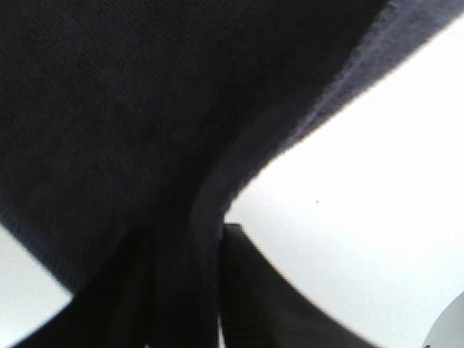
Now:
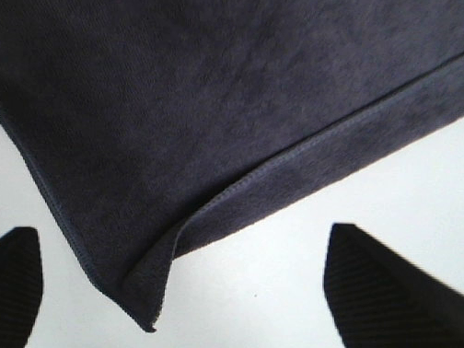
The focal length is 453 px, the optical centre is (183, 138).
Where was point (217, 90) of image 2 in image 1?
out of view
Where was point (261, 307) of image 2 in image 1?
[325, 216]
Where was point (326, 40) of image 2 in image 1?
out of view
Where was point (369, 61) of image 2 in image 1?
out of view
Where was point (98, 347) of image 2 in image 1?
hidden
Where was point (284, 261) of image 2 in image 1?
[345, 150]
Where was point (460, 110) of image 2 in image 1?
out of view
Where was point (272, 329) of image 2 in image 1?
[344, 237]
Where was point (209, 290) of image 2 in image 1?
[250, 213]
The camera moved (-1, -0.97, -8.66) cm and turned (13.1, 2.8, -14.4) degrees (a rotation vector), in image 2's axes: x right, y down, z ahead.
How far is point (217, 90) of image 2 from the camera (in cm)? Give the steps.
In image 1: out of view, so can't triangulate
Depth by eye ≈ 23.6 cm
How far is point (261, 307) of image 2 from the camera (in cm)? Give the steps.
In image 1: (325, 216)
Lens distortion: small
Without the rotation = (325, 216) rotated by (-13.1, -2.8, 14.4) degrees = (272, 360)
Disparity in y = 360 − 307 = 53 px
Pixels from centre = 360 − 138 = 222 px
Depth = (focal length × move down − pixels from centre × move ahead) / disparity = (453 × (-0.97) − 222 × (-8.66)) / 53 = (-439.41 − (-1922.52)) / 53 = 1483.11 / 53 = 28.0 cm
